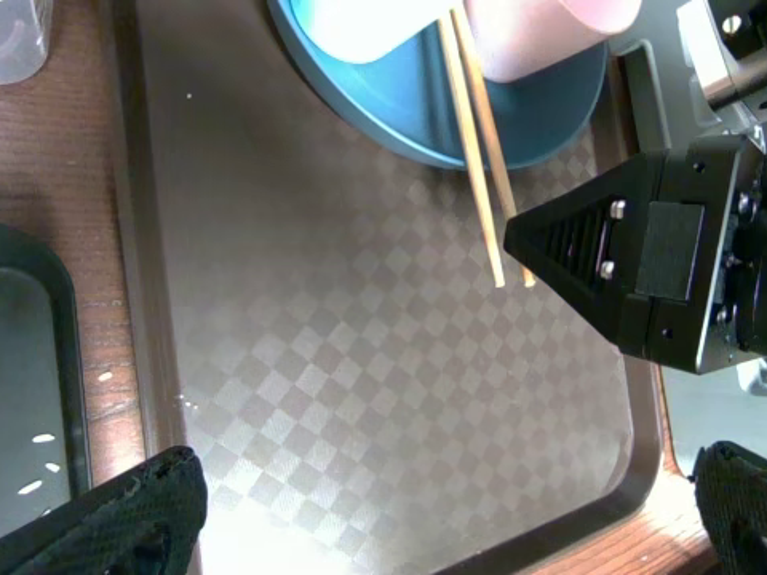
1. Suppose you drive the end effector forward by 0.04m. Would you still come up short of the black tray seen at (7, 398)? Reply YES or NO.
YES
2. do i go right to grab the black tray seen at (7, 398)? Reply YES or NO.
NO
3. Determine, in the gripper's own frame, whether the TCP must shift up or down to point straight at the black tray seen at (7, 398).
down
